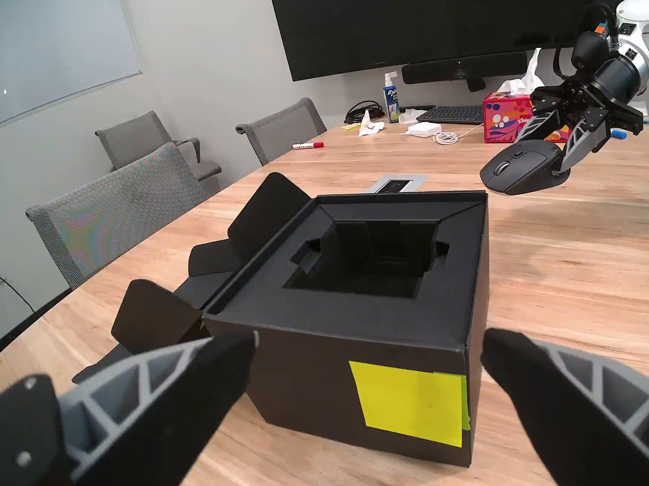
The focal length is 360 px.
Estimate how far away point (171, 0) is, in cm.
185.8
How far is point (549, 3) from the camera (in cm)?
102.2
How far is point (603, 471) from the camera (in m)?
0.06
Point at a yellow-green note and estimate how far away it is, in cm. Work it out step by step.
Position in the image: (411, 402)
Opposite edges: (359, 398), (467, 412)
Size in pixels = sqrt((467 - 359)^2 + (412 - 398)^2) = 109 px
Real size ≈ 8.0 cm
Distance = focal length * real size / size in pixels = 360 * 8.0 / 109 = 26.4 cm
